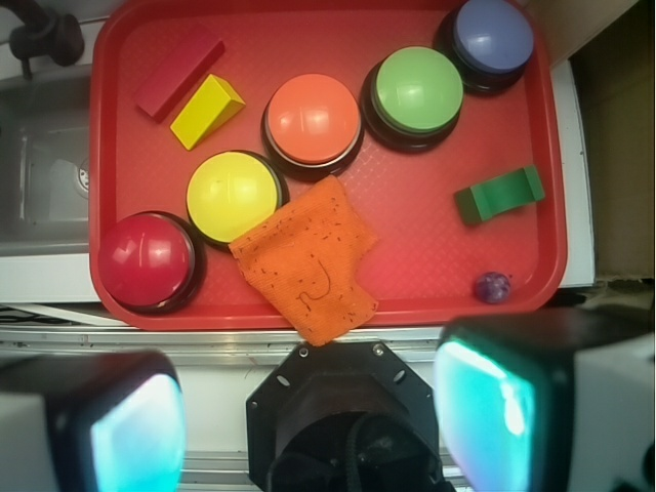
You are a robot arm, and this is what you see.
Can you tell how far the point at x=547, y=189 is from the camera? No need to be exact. approx. 28 cm
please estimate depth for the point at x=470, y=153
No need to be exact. approx. 29 cm
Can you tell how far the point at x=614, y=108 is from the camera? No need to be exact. approx. 28 cm
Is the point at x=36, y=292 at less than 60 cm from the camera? yes
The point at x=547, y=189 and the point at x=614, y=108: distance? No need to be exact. approx. 11 cm
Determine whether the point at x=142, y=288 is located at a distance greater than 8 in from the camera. yes
